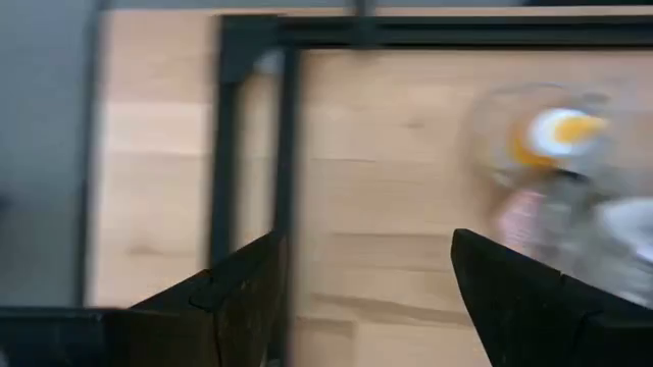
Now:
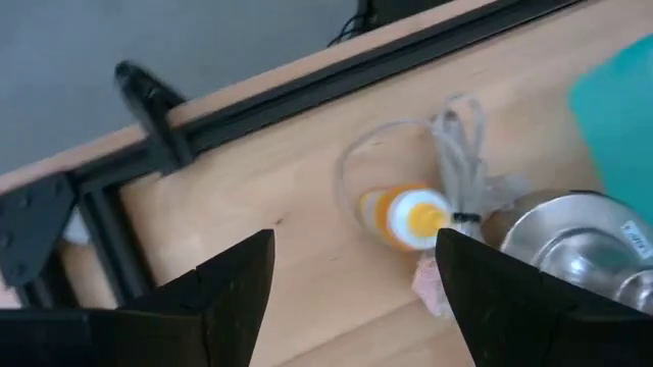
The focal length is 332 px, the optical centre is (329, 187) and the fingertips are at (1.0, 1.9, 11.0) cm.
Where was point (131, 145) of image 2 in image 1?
[333, 17]
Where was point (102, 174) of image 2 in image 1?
[301, 31]
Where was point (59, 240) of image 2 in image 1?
[250, 66]
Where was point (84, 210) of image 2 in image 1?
[280, 51]
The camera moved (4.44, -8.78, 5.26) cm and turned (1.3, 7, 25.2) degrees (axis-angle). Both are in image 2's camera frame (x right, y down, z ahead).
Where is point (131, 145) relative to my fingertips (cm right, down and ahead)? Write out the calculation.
In image 1: (333, 17)
Lens distortion: small
Without the rotation = (333, 17) rotated by (-1.3, -7, -25.2) degrees = (222, 46)
Parallax in y = 46 - 145 = -99 px
Pixels from centre = 46 - 187 = -141 px
Depth = (focal length * move down - pixels from centre * move ahead) / parallax = (332 * (-8.78) - (-141) * 5.26) / (-99) = (-2914.96 - (-741.66)) / (-99) = -2173.3 / (-99) = 22.0 cm
Right of the camera = (x - centre x) * depth / focal length = (131 - 329) * 22.0 / 332 = -13.1 cm
Down from the camera = (y - centre y) * depth / focal length = (145 - 187) * 22.0 / 332 = -2.8 cm
Offset = (right, down, depth) - fingertips = (-13.1, -2.8, 22.0) - (1.0, 1.9, 11.0) = (-14.1, -4.7, 11.0) cm
Between the fingers? no
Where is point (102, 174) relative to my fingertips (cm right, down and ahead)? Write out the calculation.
In image 1: (301, 31)
Lens distortion: small
Without the rotation = (301, 31) rotated by (-1.3, -7, -25.2) degrees = (197, 71)
Parallax in y = 71 - 174 = -103 px
Pixels from centre = 71 - 187 = -116 px
Depth = (focal length * move down - pixels from centre * move ahead) / parallax = (332 * (-8.78) - (-116) * 5.26) / (-103) = (-2914.96 - (-610.16)) / (-103) = -2304.8 / (-103) = 22.4 cm
Right of the camera ~ -15.5 cm
Down from the camera ~ -0.8 cm
Offset = (right, down, depth) - fingertips = (-15.5, -0.8, 22.4) - (1.0, 1.9, 11.0) = (-16.5, -2.7, 11.4) cm
Between the fingers? no
